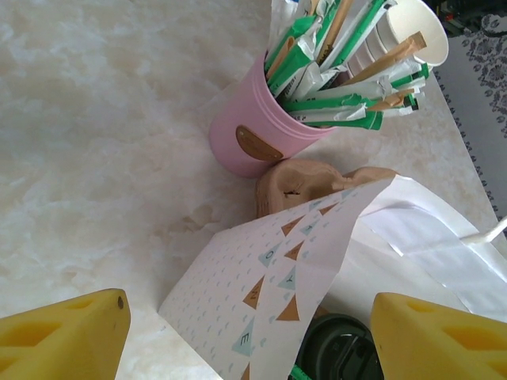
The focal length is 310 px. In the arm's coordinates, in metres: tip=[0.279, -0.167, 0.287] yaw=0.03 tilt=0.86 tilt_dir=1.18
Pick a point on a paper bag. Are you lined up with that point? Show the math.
Paper bag: pixel (243, 304)
Spot straight below the gripper: (141, 294)
Offset right in the image: about 0.025 m
Offset up in the image: about -0.002 m
Image right, in the arm's axes = (cos(yaw), sin(yaw)) = (cos(0.03), sin(0.03)) = (1.000, 0.030)
Image up, in the arm's axes = (-sin(yaw), cos(yaw)) = (-0.030, 1.000)
Move = offset right * image right + offset up * image up = 0.025 * (1.000, 0.030) + (-0.002) * (-0.030, 1.000) = (0.025, -0.001) m
Target = tip + move = (0.279, -0.167) + (0.025, -0.001) = (0.304, -0.168) m
Length of the move = sqrt(0.025^2 + (-0.001)^2) = 0.025 m
Lined up (within 0.02 m)? 0.025 >= 0.02, so no
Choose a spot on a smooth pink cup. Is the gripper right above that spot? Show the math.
Smooth pink cup: pixel (254, 134)
Spot straight below the gripper: (141, 294)
Offset right in the image: about 0.082 m
Offset up in the image: about 0.157 m
Image right, in the arm's axes = (cos(yaw), sin(yaw)) = (cos(0.03), sin(0.03)) = (1.000, 0.030)
Image up, in the arm's axes = (-sin(yaw), cos(yaw)) = (-0.030, 1.000)
Move = offset right * image right + offset up * image up = 0.082 * (1.000, 0.030) + 0.157 * (-0.030, 1.000) = (0.077, 0.159) m
Target = tip + move = (0.279, -0.167) + (0.077, 0.159) = (0.356, -0.008) m
Length of the move = sqrt(0.077^2 + 0.159^2) = 0.177 m
Lined up (within 0.02 m)? 0.177 >= 0.02, so no
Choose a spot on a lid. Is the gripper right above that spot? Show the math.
Lid: pixel (337, 351)
Spot straight below the gripper: (141, 294)
Offset right in the image: about 0.152 m
Offset up in the image: about -0.046 m
Image right, in the arm's axes = (cos(yaw), sin(yaw)) = (cos(0.03), sin(0.03)) = (1.000, 0.030)
Image up, in the arm's axes = (-sin(yaw), cos(yaw)) = (-0.030, 1.000)
Move = offset right * image right + offset up * image up = 0.152 * (1.000, 0.030) + (-0.046) * (-0.030, 1.000) = (0.153, -0.041) m
Target = tip + move = (0.279, -0.167) + (0.153, -0.041) = (0.432, -0.208) m
Length of the move = sqrt(0.153^2 + (-0.041)^2) = 0.158 m
Lined up (within 0.02 m)? 0.158 >= 0.02, so no
